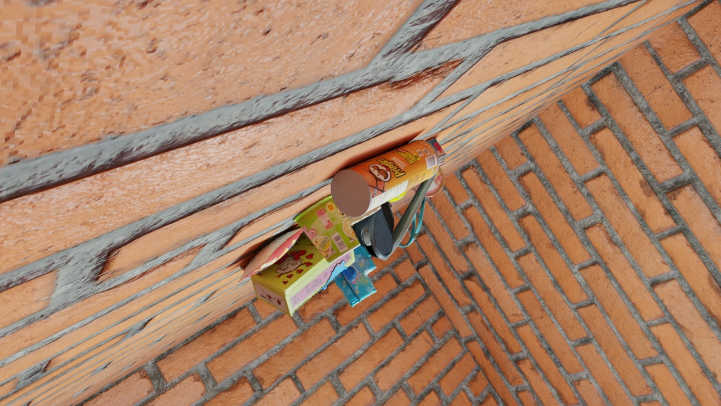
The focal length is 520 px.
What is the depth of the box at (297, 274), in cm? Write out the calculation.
Opposite edges: (279, 309), (352, 248)
Actual size across the line of sight ≈ 21.5 cm
Size in pixels = √((352 - 279)² + (309 - 248)²) = 95 px
Depth = focal length · actual size / size in pixels = 520 · 21.5 / 95 = 117.7 cm
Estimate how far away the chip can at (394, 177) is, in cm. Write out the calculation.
Opposite edges: (333, 201), (443, 150)
Actual size across the line of sight ≈ 20.0 cm
Size in pixels = √((443 - 333)² + (201 - 150)²) = 121 px
Depth = focal length · actual size / size in pixels = 520 · 20.0 / 121 = 86.0 cm
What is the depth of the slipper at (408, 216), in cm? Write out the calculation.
Opposite edges: (433, 177), (388, 254)
Actual size across the line of sight ≈ 22.6 cm
Size in pixels = √((433 - 388)² + (254 - 177)²) = 89 px
Depth = focal length · actual size / size in pixels = 520 · 22.6 / 89 = 132.0 cm
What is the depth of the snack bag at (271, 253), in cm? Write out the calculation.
Opposite edges: (240, 277), (302, 229)
Actual size across the line of sight ≈ 16.2 cm
Size in pixels = √((302 - 240)² + (277 - 229)²) = 78 px
Depth = focal length · actual size / size in pixels = 520 · 16.2 / 78 = 108.0 cm
